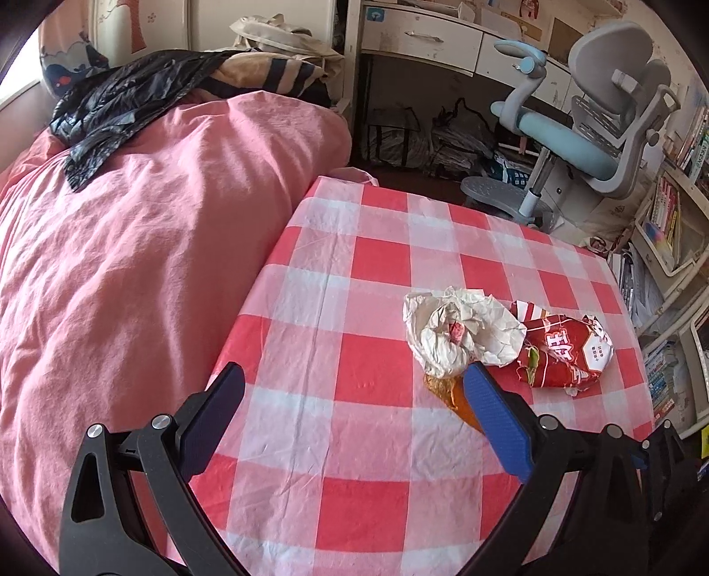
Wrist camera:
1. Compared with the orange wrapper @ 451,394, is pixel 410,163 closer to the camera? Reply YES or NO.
NO
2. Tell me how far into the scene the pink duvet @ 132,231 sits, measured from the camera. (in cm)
The pink duvet @ 132,231 sits about 18.3 cm away.
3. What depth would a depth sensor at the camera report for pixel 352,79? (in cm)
Close to 70.9 cm.
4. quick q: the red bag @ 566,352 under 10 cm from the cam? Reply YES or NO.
NO
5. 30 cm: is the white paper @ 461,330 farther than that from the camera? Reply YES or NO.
NO
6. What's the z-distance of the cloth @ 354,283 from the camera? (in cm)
Estimated at 24.0 cm.
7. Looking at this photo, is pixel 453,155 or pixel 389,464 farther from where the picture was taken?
Pixel 453,155 is the farther one.
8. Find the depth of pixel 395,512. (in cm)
The depth is 13.0 cm.
